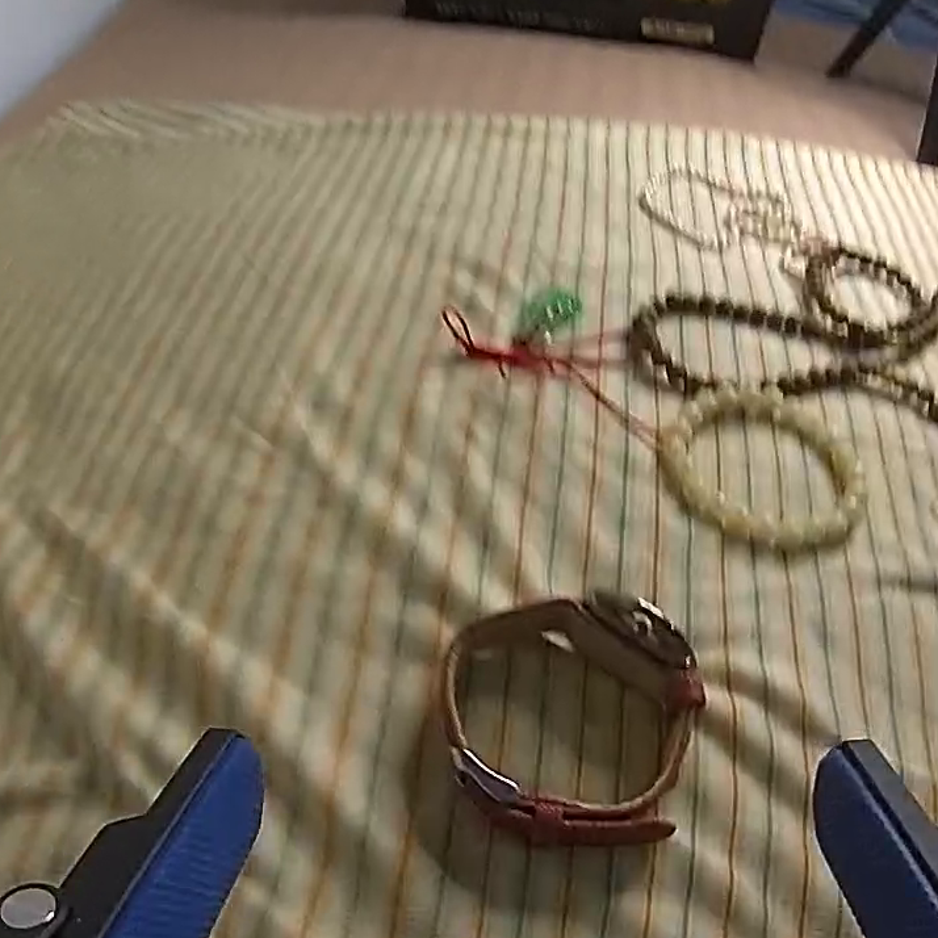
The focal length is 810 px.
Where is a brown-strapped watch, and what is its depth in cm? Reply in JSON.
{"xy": [618, 632], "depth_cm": 18.1}
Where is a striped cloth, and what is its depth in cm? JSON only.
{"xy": [143, 455], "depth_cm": 21.8}
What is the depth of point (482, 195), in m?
0.307
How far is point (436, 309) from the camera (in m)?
0.262
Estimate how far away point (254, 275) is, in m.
0.265
